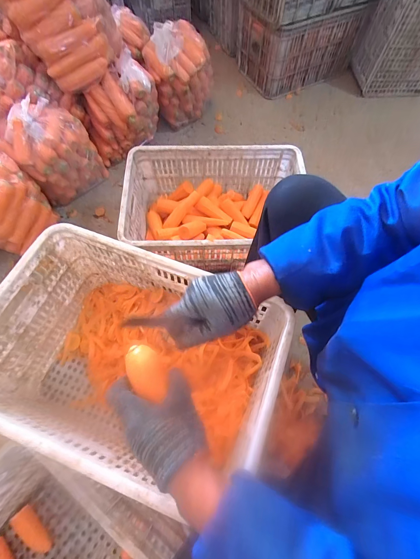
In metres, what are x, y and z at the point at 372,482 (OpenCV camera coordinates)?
(0.131, 0.165, 0.211)

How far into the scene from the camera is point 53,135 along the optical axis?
2.788 ft

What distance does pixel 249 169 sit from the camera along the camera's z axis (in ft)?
3.01

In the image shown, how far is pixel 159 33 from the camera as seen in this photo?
3.442 ft

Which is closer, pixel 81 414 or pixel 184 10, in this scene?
pixel 81 414

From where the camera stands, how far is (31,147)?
852 millimetres

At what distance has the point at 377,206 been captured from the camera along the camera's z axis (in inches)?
13.08

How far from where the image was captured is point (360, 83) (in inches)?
58.53

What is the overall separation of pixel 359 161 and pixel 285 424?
4.299 feet

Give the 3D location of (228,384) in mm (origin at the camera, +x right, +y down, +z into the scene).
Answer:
(48, 268, 677)

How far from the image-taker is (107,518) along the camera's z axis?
44.8 centimetres

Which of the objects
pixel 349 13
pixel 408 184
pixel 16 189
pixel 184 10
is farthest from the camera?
pixel 184 10

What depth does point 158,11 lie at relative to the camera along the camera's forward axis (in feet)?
5.42

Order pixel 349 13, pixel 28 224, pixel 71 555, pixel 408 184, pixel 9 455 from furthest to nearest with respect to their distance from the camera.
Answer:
pixel 349 13
pixel 28 224
pixel 71 555
pixel 9 455
pixel 408 184

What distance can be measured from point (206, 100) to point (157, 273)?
3.338ft

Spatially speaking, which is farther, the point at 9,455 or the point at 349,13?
the point at 349,13

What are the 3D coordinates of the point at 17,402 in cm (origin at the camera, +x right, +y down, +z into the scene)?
(-44.8, 28.9, 63.2)

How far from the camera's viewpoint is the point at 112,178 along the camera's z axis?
1157 millimetres

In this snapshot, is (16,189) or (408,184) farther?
(16,189)

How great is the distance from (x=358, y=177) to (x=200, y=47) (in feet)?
3.10

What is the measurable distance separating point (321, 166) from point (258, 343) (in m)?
1.08

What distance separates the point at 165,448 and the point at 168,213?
0.78 m

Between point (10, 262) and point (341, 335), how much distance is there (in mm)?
1082
